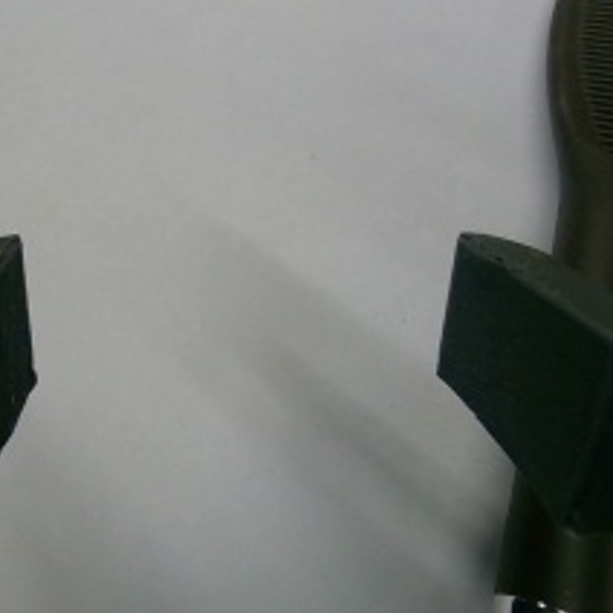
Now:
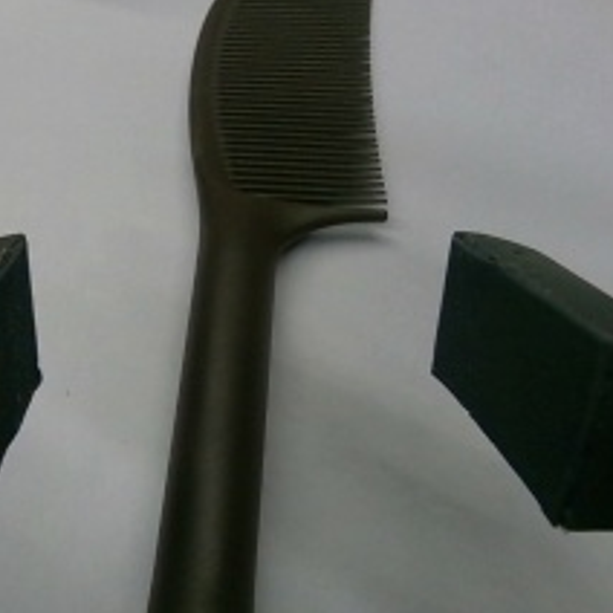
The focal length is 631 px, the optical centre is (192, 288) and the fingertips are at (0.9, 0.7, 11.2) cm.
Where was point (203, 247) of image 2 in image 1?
[565, 206]
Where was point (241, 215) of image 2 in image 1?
out of view
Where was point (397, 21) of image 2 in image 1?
out of view
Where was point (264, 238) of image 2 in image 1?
out of view
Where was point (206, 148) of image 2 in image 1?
[571, 107]
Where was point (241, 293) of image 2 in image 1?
out of view
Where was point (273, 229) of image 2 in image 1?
out of view
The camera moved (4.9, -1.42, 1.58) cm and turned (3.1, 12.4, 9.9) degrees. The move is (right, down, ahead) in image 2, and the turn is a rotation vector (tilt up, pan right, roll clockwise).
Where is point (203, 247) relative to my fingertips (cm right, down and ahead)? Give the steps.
Same point in image 1: (565, 206)
Lens distortion: small
Without the rotation = (565, 206) rotated by (-3.1, -12.4, -9.9) degrees = (384, 201)
Shift in x = 384 − 203 = 181 px
Pixels from centre = 384 − 192 = 192 px
Depth = (focal length × move right − pixels from centre × move ahead) / shift = (631 × 4.9 − 192 × 1.58) / 181 = (3091.9 − 303.36) / 181 = 2788.54 / 181 = 15.4 cm
Right of the camera = (x − centre x) × depth / focal length = (203 − 192) × 15.4 / 631 = 0.3 cm
Down from the camera = (y − centre y) × depth / focal length = (247 − 288) × 15.4 / 631 = -1.0 cm
Offset = (right, down, depth) − fingertips = (0.3, -1.0, 15.4) − (0.9, 0.7, 11.2) = (-0.6, -1.7, 4.2) cm
Between the fingers? no
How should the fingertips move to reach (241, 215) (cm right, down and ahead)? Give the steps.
Same point in image 1: out of view, so can't triangulate
Estimated depth ≈ 15.2 cm
Right of the camera = (x − centre x) × depth / focal length = (241 − 192) × 15.2 / 631 = 1.2 cm
Down from the camera = (y − centre y) × depth / focal length = (215 − 288) × 15.2 / 631 = -1.8 cm
Offset = (right, down, depth) − fingertips = (1.2, -1.8, 15.2) − (0.9, 0.7, 11.2) = (0.3, -2.5, 4.0) cm
Between the fingers? no
